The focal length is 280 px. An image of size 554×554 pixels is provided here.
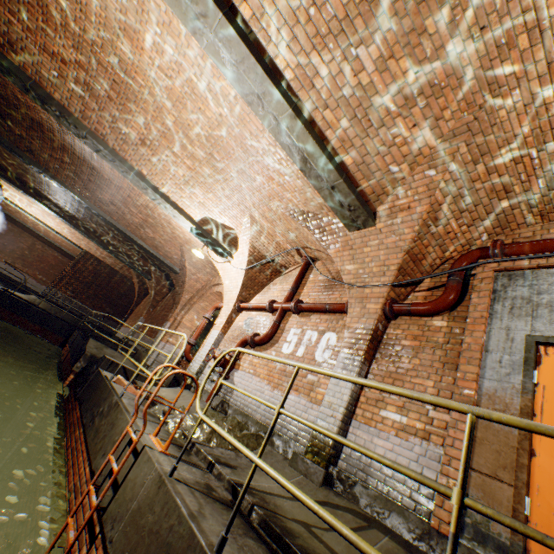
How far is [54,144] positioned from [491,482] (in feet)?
41.5

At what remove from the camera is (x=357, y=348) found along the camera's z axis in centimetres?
453

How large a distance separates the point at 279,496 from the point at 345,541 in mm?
823

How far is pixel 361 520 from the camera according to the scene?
2.98 meters

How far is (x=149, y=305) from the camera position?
16438 millimetres

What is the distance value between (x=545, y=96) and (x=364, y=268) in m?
3.02

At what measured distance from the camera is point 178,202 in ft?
25.1

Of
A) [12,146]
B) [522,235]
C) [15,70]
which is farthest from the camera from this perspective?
[12,146]

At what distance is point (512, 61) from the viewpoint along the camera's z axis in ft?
9.15

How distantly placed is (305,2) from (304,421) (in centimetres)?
414

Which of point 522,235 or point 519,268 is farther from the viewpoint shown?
point 522,235

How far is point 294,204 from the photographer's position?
5875mm

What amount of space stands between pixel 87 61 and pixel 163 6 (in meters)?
2.80

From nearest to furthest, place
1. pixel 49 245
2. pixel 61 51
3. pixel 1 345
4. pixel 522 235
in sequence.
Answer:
1. pixel 522 235
2. pixel 61 51
3. pixel 1 345
4. pixel 49 245

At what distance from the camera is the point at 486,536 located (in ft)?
8.18

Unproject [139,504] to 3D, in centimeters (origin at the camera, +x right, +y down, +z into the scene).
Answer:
(-123, 204, 248)

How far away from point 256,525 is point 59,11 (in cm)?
795

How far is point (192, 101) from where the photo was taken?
16.2 feet

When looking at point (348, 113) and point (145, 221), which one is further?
point (145, 221)

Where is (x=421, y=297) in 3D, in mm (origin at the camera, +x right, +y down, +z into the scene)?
(2384, 336, 4582)

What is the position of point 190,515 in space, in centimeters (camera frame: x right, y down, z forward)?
(-65, 177, 206)

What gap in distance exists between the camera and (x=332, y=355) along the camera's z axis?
509 cm

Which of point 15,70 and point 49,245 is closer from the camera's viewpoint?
point 15,70
